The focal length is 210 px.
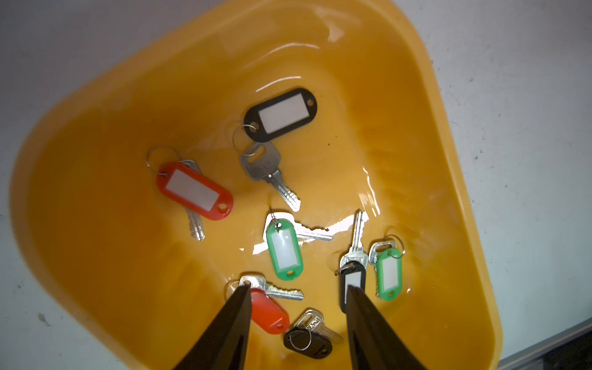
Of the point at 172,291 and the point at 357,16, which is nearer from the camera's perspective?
the point at 357,16

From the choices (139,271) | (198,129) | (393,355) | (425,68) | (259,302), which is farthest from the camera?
(259,302)

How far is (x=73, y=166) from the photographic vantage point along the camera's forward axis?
0.256ft

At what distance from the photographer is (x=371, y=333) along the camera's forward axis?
0.219ft

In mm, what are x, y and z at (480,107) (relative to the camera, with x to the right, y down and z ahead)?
(143, -54, 160)

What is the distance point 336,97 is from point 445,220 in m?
0.09

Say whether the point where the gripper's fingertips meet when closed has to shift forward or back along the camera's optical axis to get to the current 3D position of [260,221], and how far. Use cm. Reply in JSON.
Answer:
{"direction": "forward", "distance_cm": 5.3}

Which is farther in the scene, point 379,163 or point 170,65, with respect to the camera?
point 379,163

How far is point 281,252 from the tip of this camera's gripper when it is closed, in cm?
5.7

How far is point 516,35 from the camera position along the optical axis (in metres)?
0.15

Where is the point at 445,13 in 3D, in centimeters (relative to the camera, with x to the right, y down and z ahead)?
(10.0, -10.6, 13.9)

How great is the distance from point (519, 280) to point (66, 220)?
35.8 cm

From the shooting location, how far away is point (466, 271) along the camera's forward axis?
119 millimetres

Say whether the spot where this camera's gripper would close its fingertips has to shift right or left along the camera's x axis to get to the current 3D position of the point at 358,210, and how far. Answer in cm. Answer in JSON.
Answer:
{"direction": "right", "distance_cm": 4.8}

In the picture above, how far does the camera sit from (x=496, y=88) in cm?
15.9

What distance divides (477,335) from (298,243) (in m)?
0.13

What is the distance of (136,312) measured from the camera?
96 mm

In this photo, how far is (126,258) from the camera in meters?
0.10

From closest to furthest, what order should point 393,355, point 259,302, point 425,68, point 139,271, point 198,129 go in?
point 393,355, point 425,68, point 139,271, point 198,129, point 259,302

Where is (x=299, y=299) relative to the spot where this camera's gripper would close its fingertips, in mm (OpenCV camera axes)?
(2, 38, 72)

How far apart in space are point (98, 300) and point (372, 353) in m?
0.11

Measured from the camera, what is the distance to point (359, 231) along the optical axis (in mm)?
163

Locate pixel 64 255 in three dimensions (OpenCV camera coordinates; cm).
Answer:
(-8.8, 2.6, 7.8)

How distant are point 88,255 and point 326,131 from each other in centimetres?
13.5

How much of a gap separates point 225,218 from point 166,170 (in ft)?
0.15

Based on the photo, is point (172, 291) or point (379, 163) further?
point (379, 163)

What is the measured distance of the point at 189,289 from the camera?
0.13 metres
